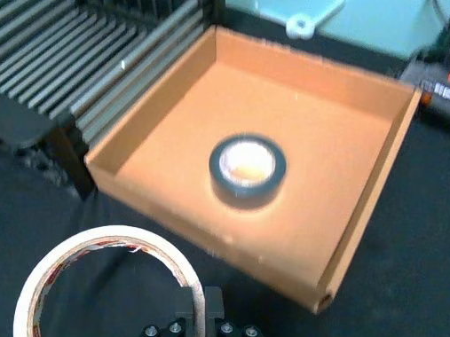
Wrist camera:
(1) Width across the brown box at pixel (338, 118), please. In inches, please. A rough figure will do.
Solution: 8 inches
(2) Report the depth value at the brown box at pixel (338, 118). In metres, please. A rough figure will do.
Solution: 0.32 metres
